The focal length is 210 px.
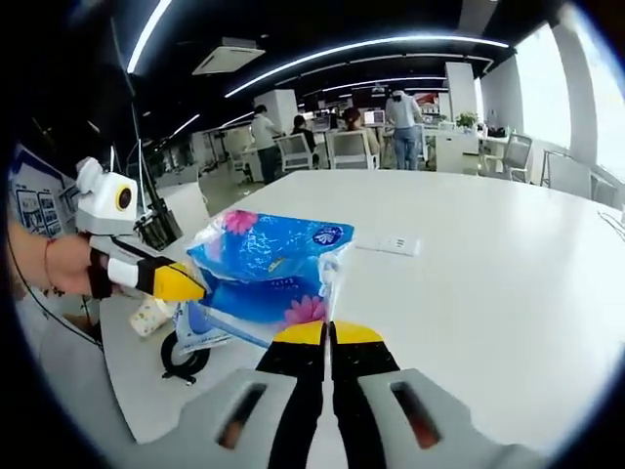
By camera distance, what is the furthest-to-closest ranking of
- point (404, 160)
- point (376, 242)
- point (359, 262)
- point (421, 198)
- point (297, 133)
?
point (297, 133)
point (404, 160)
point (421, 198)
point (376, 242)
point (359, 262)

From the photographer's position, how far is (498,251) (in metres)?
0.31

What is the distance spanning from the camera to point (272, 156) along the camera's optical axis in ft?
10.98

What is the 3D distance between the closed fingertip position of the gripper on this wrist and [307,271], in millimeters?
35

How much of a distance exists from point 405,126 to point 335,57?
3.15 m

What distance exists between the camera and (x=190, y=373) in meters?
0.20

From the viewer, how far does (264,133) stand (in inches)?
124.21

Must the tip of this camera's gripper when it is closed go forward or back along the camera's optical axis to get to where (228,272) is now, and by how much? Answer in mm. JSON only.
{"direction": "forward", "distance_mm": 22}

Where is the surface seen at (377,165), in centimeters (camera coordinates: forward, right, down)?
(240.1, 67.1, -76.7)

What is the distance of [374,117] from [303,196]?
2924 millimetres

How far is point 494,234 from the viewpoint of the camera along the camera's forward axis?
0.36m

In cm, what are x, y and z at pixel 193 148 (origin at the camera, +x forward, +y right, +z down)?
(433.4, -338.4, -209.3)

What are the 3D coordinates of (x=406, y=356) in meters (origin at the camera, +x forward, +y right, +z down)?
(0.205, 0.104, 0.160)

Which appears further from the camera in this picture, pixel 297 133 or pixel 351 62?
pixel 351 62

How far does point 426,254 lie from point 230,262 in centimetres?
35.1

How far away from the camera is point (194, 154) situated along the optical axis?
14.402 feet

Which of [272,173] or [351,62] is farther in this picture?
[351,62]

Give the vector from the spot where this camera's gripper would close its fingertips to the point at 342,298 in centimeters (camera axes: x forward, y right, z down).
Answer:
(18.8, 2.0, 5.8)

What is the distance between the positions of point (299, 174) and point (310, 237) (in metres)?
1.03

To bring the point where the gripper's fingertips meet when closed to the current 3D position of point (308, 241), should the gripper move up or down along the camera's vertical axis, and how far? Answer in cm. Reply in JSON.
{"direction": "up", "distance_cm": 4.5}

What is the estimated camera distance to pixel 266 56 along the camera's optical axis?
295.5 centimetres

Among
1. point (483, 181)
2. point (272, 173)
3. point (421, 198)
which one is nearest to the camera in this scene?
point (421, 198)

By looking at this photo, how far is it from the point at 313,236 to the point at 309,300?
0.162 ft

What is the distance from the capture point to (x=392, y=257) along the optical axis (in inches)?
15.02

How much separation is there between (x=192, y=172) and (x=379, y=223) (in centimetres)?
298.6

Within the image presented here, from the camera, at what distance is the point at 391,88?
263.5 cm

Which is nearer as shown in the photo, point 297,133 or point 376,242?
point 376,242
